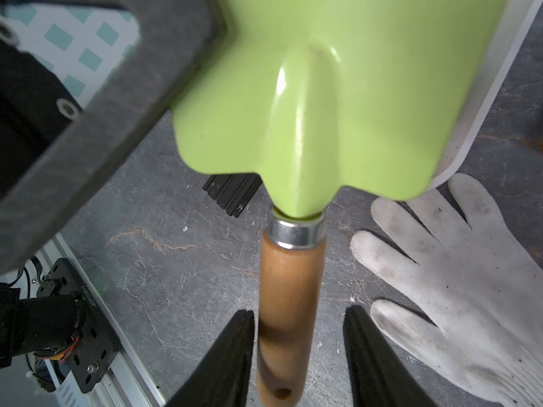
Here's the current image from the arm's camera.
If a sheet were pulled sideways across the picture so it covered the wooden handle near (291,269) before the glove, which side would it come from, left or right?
Left.
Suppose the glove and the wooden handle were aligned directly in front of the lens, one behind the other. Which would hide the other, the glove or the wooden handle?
The wooden handle.
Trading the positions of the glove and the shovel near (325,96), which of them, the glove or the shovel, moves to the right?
The shovel.
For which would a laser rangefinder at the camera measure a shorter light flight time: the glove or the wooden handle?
The wooden handle.
